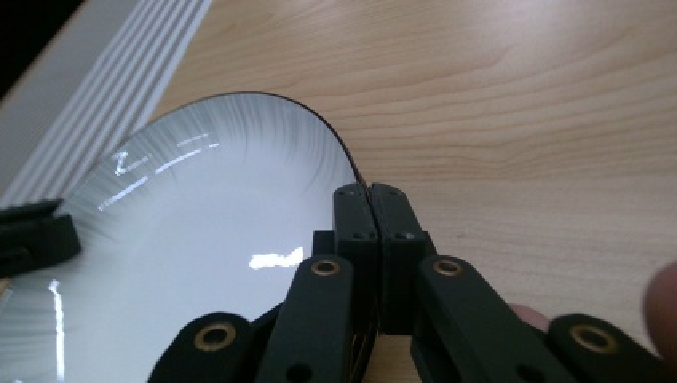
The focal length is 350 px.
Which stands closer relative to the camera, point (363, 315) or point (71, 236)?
point (363, 315)

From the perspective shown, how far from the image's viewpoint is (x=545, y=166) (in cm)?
14.8

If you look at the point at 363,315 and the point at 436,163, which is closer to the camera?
the point at 363,315

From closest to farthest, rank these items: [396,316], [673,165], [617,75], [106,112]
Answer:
[396,316]
[673,165]
[617,75]
[106,112]

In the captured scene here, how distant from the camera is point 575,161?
0.144 metres

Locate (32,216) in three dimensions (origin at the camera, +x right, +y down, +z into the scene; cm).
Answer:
(-15.5, 1.3, 17.5)

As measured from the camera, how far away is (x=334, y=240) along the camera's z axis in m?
0.080

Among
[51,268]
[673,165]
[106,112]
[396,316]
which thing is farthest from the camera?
[106,112]

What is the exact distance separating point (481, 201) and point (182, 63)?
0.968 ft

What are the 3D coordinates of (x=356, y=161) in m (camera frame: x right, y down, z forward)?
(0.010, -0.016, 0.187)

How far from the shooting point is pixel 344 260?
0.072 metres

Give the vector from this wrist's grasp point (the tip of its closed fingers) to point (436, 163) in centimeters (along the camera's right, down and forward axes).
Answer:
(3.9, -2.0, 5.6)

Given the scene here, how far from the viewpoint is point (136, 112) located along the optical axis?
0.306 meters

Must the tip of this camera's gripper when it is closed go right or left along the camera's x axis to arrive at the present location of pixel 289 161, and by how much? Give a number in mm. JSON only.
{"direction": "left", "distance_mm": 32}

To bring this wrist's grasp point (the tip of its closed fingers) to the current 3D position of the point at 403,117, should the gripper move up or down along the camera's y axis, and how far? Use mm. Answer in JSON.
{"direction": "up", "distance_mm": 47}

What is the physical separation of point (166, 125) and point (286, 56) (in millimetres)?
111

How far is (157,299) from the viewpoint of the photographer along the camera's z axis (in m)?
0.178

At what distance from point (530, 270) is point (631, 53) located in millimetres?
115

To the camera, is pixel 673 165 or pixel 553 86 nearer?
pixel 673 165

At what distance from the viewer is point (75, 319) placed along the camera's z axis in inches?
7.07

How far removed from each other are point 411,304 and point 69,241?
0.178 meters

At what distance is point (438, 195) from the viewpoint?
16.0 centimetres

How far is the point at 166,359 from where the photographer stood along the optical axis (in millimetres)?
49

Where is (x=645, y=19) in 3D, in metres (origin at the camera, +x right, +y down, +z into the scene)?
(0.146, -0.081, 0.164)

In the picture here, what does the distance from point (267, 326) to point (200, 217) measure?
0.138 metres

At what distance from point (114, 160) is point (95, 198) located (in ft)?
0.077

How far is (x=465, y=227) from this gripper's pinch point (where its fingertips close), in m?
0.058
